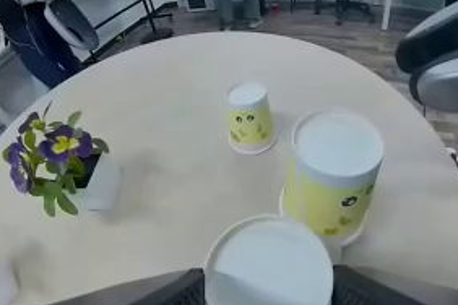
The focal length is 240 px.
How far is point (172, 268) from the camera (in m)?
0.25
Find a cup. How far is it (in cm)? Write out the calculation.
Position in the image: (254, 132)
Opposite edges: (250, 81), (253, 153)
Size in pixels = sqrt((253 - 250)^2 + (153 - 81)^2) = 72 px
Actual size ≈ 9.6 cm
Distance = focal length * actual size / size in pixels = 240 * 9.6 / 72 = 32.0 cm
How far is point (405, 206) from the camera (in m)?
0.27
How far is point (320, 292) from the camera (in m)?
0.08
